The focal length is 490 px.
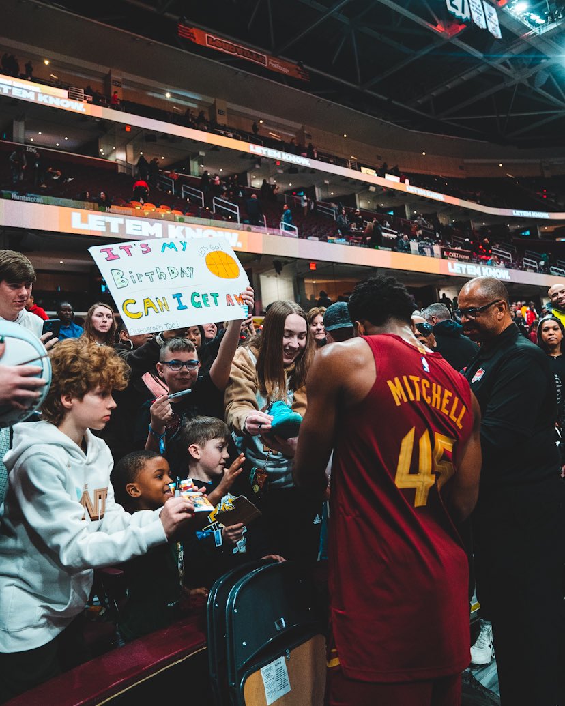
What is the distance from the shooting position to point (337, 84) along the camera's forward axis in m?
22.7

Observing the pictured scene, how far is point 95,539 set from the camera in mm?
1265

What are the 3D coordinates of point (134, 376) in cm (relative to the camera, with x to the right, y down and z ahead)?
(-88, 14, 293)

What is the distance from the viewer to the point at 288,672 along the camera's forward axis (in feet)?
5.06

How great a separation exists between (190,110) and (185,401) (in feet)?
67.0

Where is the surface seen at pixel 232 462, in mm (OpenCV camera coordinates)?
(-235, 511, 2299)

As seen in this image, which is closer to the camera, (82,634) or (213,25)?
(82,634)

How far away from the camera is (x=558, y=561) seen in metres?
1.92

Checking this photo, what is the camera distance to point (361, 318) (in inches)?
60.5

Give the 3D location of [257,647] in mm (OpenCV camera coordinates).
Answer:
(-75, 887, 1479)

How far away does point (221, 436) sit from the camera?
7.18 feet

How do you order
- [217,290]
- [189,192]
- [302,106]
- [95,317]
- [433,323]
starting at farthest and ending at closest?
1. [302,106]
2. [189,192]
3. [433,323]
4. [95,317]
5. [217,290]

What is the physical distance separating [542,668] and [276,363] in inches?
60.2

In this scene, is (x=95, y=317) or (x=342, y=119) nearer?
(x=95, y=317)

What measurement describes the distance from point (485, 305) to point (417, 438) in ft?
3.56

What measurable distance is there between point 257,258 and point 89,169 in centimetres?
627

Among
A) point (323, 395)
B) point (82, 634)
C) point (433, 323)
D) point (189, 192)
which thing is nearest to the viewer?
point (323, 395)

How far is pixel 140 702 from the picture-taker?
1370 millimetres

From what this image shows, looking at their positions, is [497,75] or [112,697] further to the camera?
[497,75]

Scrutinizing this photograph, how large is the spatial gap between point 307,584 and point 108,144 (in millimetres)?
18938

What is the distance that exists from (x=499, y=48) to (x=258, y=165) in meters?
10.6

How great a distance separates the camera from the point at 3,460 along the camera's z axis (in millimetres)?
1390

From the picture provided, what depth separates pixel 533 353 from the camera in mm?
2004
